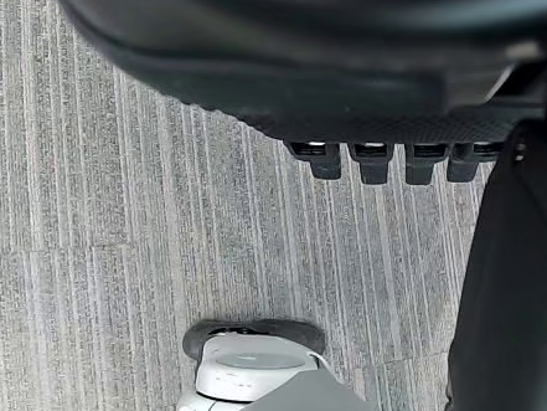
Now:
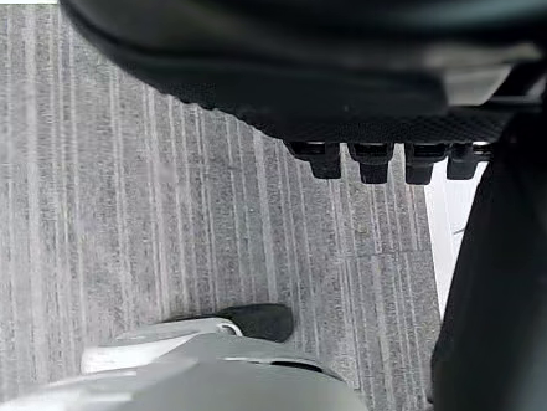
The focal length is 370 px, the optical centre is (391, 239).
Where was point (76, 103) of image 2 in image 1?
hidden
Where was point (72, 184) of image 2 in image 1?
[204, 151]
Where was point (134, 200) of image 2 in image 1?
[262, 169]
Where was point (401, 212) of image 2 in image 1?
hidden
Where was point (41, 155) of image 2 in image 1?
[172, 122]
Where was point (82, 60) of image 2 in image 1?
hidden
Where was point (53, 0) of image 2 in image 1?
out of view
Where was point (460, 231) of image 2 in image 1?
out of view
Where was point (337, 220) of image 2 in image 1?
[440, 192]
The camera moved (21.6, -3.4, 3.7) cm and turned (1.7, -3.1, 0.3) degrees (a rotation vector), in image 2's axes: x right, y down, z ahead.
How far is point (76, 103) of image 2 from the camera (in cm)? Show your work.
Match in image 1: hidden, so can't triangulate
Depth by eye ≈ 55.9 cm
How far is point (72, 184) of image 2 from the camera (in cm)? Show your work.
Match in image 1: (204, 151)
Lens distortion: small
With the camera's turn undone = (204, 151) rotated by (-1.7, 3.1, -0.3) degrees = (229, 165)
Shift in x = 229 - 72 = 157 px
Pixels from centre = 229 - 391 = -162 px
Depth = (focal length · move right - pixels from centre · move ahead) / shift = (370 · 21.6 - (-162) · 3.7) / 157 = (7992 - (-599.4)) / 157 = 8591.4 / 157 = 54.7 cm
